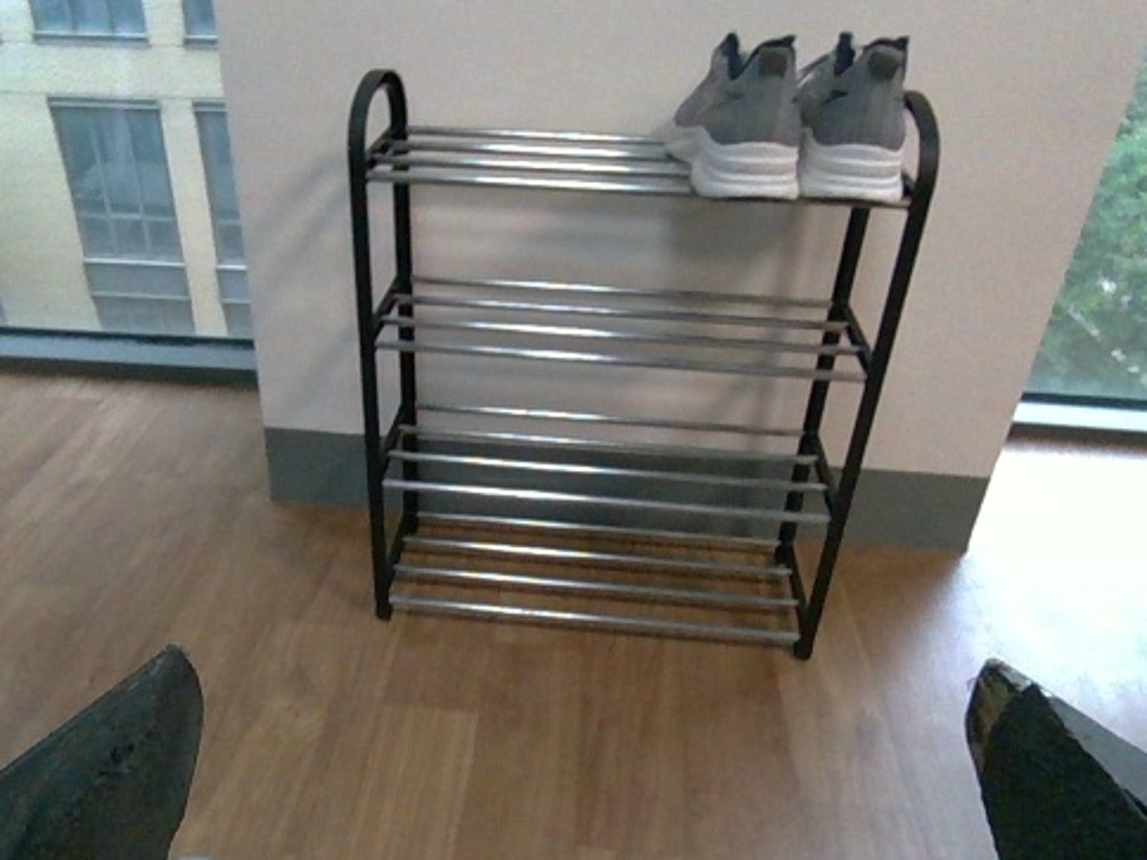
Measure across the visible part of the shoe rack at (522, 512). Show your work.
Real size: about 47.4 cm
Edge pixels: (360, 353), (886, 376)
Size in the image = sqrt((886 - 360)^2 + (376 - 353)^2) = 527 px
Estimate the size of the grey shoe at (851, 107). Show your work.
Real size: about 9.7 cm
Edge pixels: (849, 197), (853, 59)
Size in the image = sqrt((853 - 849)^2 + (197 - 59)^2) = 138 px
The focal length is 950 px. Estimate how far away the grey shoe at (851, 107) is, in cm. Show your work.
Distance = focal length * real size / size in the image = 950 * 9.7 / 138 = 66.8 cm
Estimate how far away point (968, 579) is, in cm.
108.7
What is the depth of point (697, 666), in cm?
96.5
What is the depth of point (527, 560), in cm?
110.2
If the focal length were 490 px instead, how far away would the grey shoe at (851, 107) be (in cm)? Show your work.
Distance = focal length * real size / size in the image = 490 * 9.7 / 138 = 34.4 cm
